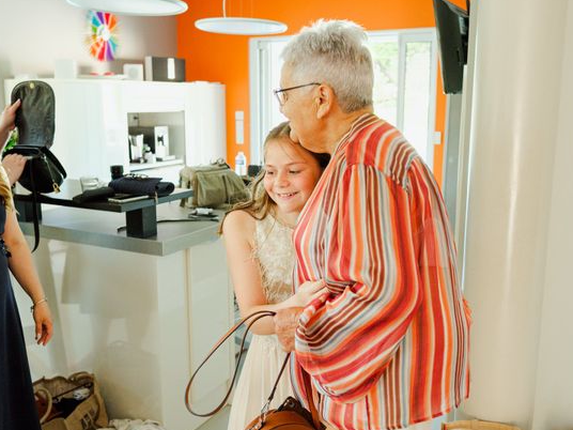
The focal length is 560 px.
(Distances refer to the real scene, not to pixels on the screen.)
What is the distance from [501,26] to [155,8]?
1.76 meters

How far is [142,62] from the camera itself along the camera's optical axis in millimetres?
6798

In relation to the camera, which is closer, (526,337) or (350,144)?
(350,144)

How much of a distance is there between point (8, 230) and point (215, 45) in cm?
571

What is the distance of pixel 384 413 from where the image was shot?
1050 millimetres

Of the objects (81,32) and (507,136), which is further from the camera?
(81,32)

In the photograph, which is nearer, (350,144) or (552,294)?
(350,144)

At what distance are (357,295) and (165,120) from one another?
20.2 feet

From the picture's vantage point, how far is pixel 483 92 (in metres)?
1.74

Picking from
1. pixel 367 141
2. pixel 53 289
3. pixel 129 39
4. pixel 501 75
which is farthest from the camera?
pixel 129 39

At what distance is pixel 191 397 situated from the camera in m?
2.47

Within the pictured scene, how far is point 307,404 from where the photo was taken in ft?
3.94

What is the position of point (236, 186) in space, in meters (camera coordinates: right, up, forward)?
(-0.26, 0.15, 2.93)

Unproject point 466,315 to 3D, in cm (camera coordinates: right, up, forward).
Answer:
(37, -21, 116)

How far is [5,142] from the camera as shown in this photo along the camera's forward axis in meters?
2.32

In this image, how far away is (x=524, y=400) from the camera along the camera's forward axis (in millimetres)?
1865

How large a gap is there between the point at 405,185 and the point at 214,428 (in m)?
1.95

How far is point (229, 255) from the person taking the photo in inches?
56.1

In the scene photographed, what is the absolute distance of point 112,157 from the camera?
5.54 m

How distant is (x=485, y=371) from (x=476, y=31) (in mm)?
1120

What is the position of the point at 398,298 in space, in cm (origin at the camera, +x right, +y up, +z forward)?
(19, -14, 95)

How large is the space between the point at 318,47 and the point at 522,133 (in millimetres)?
926

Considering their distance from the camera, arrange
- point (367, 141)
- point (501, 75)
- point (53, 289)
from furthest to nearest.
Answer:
point (53, 289) → point (501, 75) → point (367, 141)
